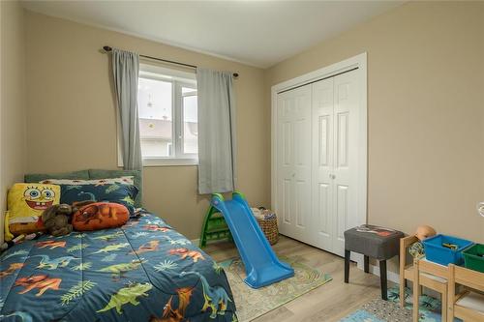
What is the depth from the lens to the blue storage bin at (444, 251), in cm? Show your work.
Edge pixels: (422, 241), (473, 243)
Physical span across the line of sight ≈ 35.8 cm
Span in the image = √((473 − 422)² + (243 − 241)²) = 51 px
Focal length ≈ 250 px
Depth = focal length × physical span / span in the image = 250 × 35.8 / 51 = 175.5 cm
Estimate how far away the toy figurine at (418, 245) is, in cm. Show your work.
Edge pixels: (432, 227), (413, 258)
Physical span across the line of sight ≈ 28.8 cm
Span in the image = √((432 − 413)² + (258 − 227)²) = 36 px
Depth = focal length × physical span / span in the image = 250 × 28.8 / 36 = 200.0 cm
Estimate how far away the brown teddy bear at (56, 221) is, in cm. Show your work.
Edge pixels: (57, 204), (57, 236)
Physical span across the line of sight ≈ 23.8 cm
Span in the image = 236 − 204 = 32 px
Depth = focal length × physical span / span in the image = 250 × 23.8 / 32 = 185.9 cm
